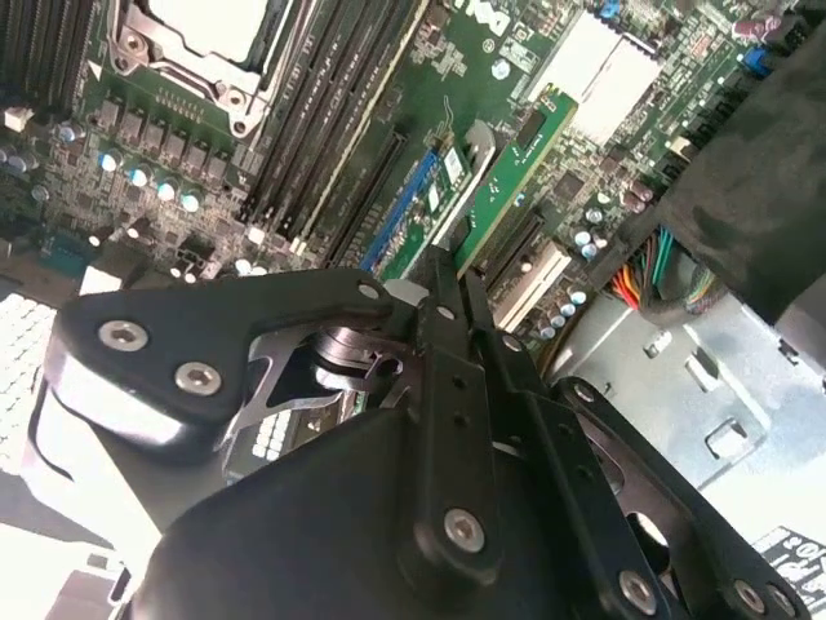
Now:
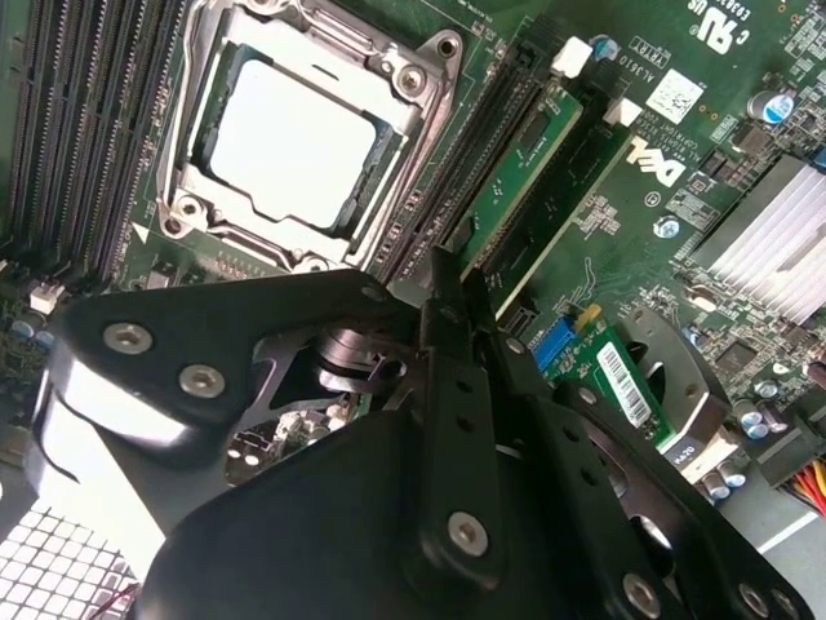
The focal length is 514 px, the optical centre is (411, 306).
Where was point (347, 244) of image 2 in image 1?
[259, 78]
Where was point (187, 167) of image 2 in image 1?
[131, 7]
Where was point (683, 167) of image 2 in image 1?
[508, 18]
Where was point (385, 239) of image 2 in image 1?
[289, 78]
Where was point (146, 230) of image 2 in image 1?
[99, 68]
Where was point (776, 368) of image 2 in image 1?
[600, 198]
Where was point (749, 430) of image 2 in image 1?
[582, 250]
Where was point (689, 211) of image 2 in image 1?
[517, 56]
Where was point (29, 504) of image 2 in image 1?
[4, 296]
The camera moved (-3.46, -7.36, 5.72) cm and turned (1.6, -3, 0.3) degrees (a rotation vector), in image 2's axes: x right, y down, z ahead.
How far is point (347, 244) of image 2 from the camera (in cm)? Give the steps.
Match in image 1: (259, 78)
Lens distortion: small
Without the rotation = (259, 78) rotated by (-1.6, 3, -0.3) degrees = (288, 99)
Disparity in y = 99 - 244 = -145 px
Pixels from centre = 99 - 306 = -207 px
Depth = (focal length * move down - pixels from centre * move ahead) / disparity = (514 * (-7.36) - (-207) * 5.72) / (-145) = (-3783.04 - (-1184.04)) / (-145) = -2599 / (-145) = 17.9 cm
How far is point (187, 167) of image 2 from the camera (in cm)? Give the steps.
Match in image 1: (131, 7)
Lens distortion: small
Without the rotation = (131, 7) rotated by (-1.6, 3, -0.3) degrees = (167, 35)
Disparity in y = 35 - 167 = -132 px
Pixels from centre = 35 - 306 = -271 px
Depth = (focal length * move down - pixels from centre * move ahead) / disparity = (514 * (-7.36) - (-271) * 5.72) / (-132) = (-3783.04 - (-1550.12)) / (-132) = -2232.92 / (-132) = 16.9 cm
